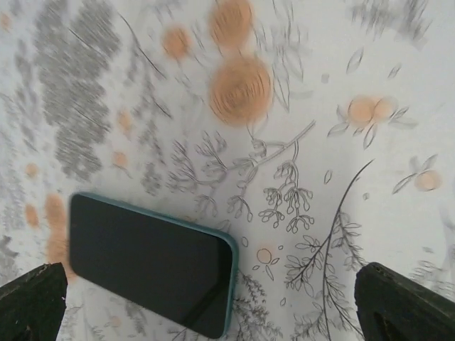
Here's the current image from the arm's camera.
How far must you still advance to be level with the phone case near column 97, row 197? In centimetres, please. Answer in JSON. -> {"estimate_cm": 13.5}
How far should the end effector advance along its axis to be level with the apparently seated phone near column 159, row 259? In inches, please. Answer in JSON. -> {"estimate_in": 3.6}
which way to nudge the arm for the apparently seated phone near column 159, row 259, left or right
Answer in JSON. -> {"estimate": "left"}
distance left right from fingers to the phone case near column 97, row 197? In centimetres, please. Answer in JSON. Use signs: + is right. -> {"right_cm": -8.7}
